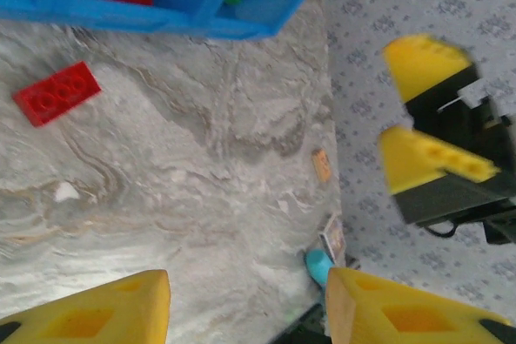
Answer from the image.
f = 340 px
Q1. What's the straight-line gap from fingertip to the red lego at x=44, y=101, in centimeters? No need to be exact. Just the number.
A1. 27

